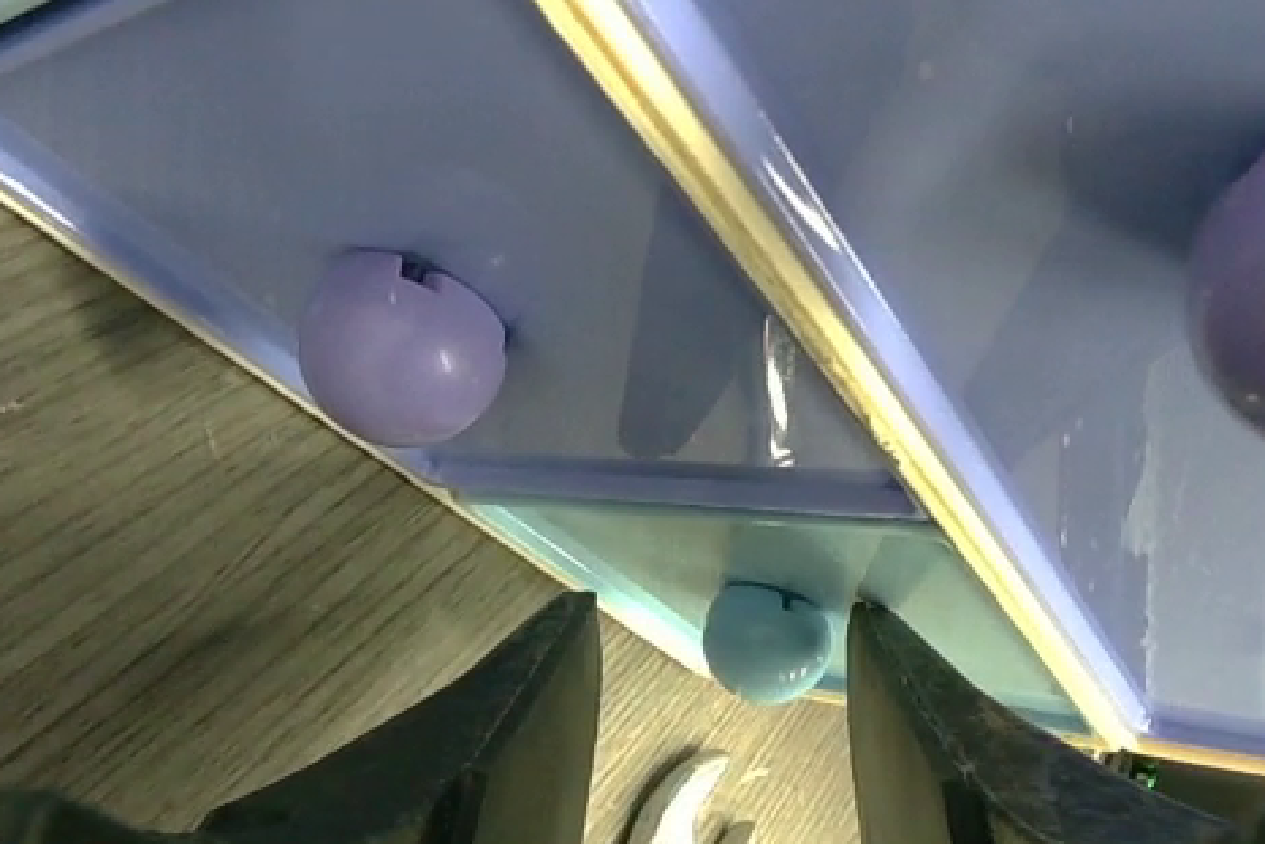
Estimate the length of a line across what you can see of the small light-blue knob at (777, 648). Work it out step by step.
Physical size ≈ 1.8 cm
Edges: (706, 618), (828, 670)
Size in pixels = √((828 − 706)² + (670 − 618)²) = 133 px
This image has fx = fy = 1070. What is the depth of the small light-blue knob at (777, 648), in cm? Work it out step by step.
Distance from the camera = focal length × physical size / size in pixels = 1070 × 1.8 / 133 = 14.5 cm
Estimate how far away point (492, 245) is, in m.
0.089
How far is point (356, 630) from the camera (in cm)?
14.3
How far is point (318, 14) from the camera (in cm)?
7.0
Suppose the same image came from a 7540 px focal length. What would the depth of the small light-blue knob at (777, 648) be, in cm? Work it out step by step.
Distance from the camera = focal length × physical size / size in pixels = 7540 × 1.8 / 133 = 102.0 cm
